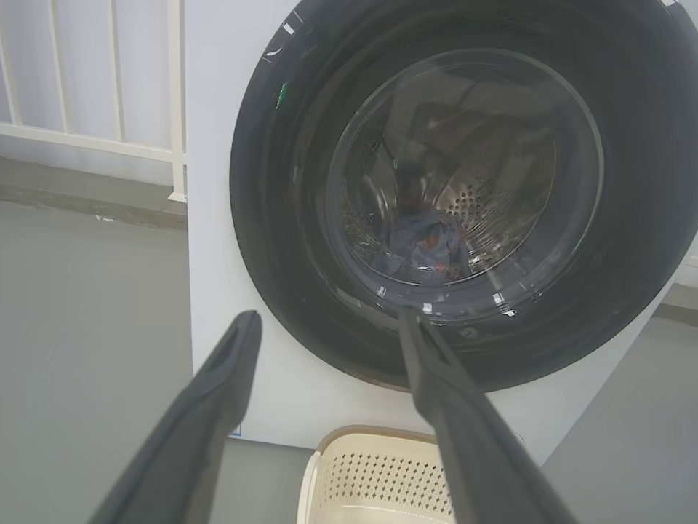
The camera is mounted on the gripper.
The clothes seen at (424, 244) is at a depth of 49cm.
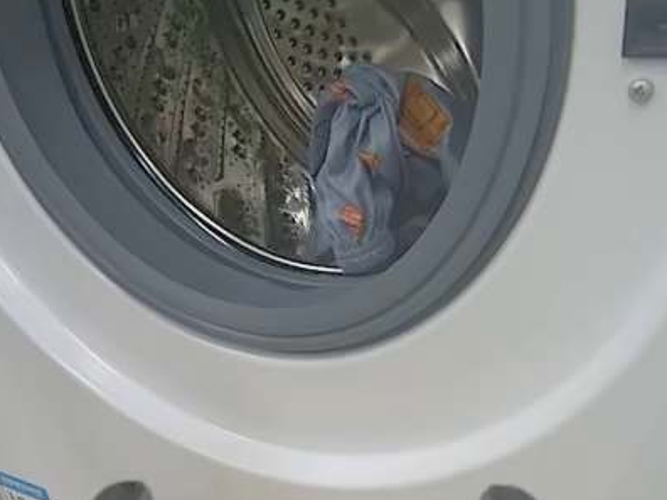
The spot at (176, 273) is at a depth of 47cm.
